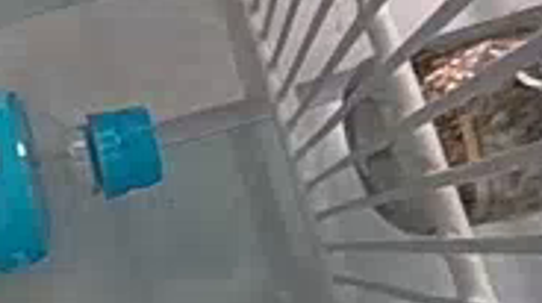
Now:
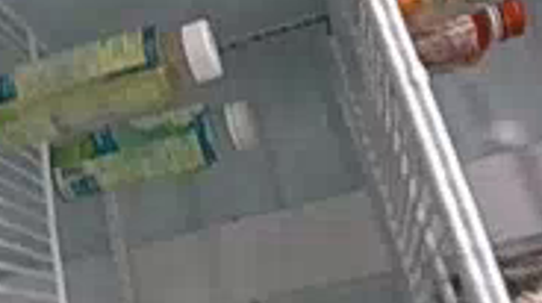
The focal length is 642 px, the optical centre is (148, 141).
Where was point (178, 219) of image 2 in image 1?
out of view
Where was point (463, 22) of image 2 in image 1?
out of view
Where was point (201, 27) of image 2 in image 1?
out of view
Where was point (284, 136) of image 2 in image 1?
out of view
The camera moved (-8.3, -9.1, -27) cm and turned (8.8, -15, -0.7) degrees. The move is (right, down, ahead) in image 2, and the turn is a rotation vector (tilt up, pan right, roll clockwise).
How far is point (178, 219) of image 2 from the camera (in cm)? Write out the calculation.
In image 1: out of view, so can't triangulate
Estimated depth ≈ 70.6 cm
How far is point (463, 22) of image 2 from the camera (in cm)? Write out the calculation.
In image 1: out of view, so can't triangulate
Estimated depth ≈ 50.9 cm
